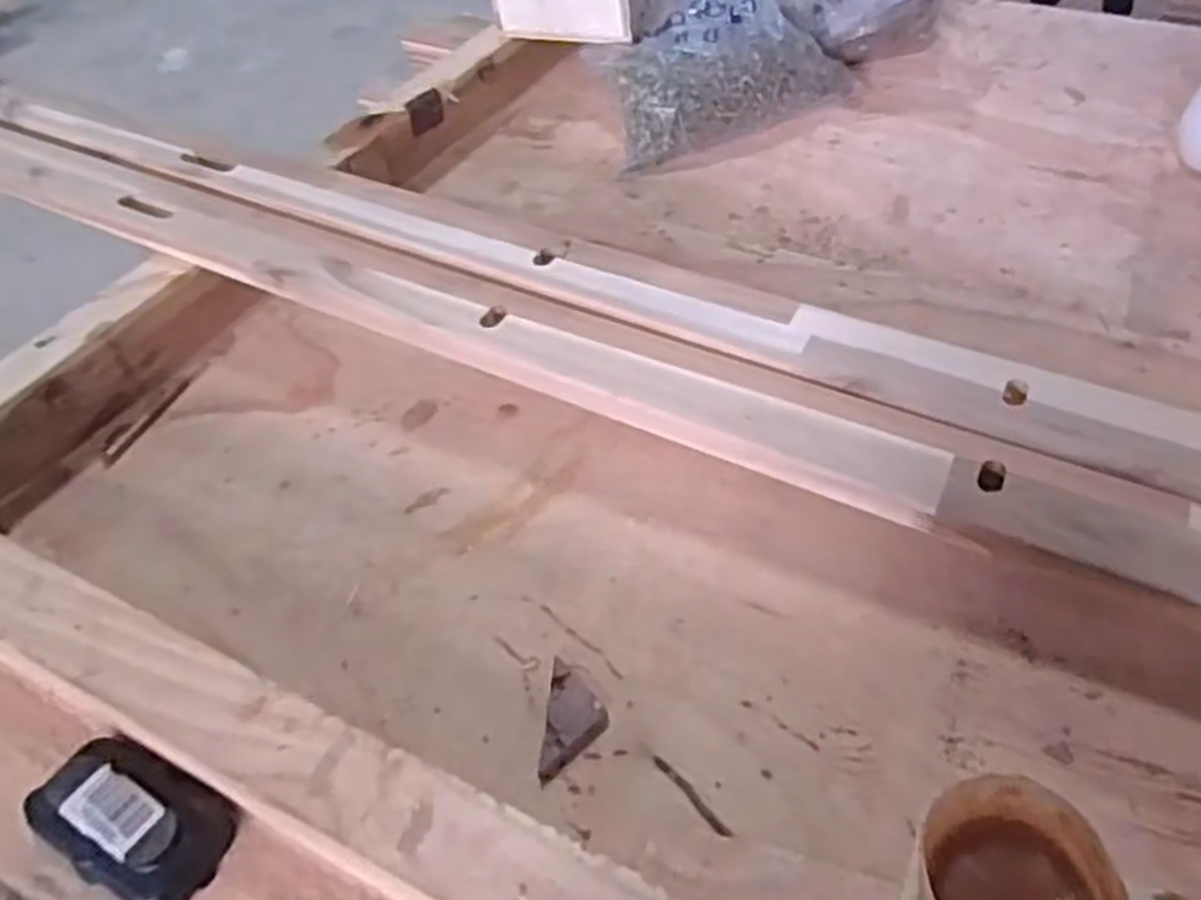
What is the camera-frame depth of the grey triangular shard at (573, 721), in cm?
51.0
